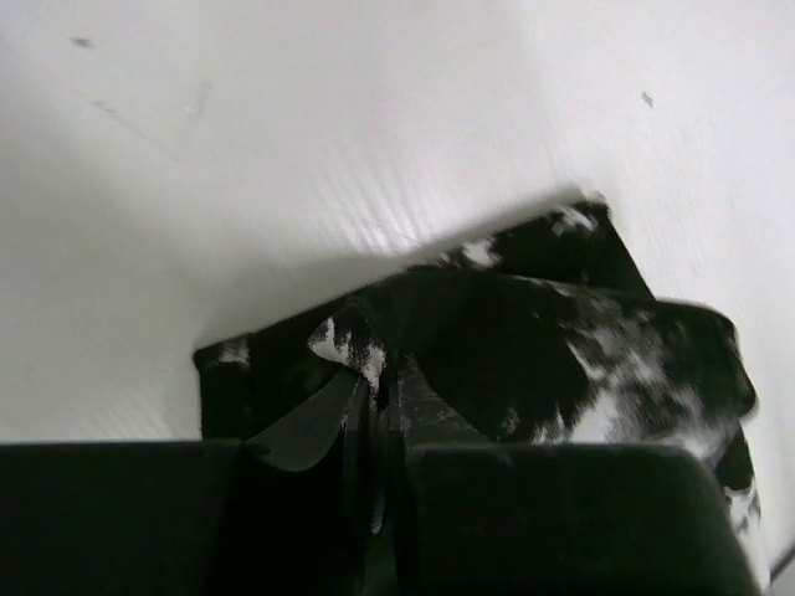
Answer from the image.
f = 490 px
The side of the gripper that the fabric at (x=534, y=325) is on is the right.
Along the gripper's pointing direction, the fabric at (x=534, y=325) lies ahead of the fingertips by 0.01 metres.
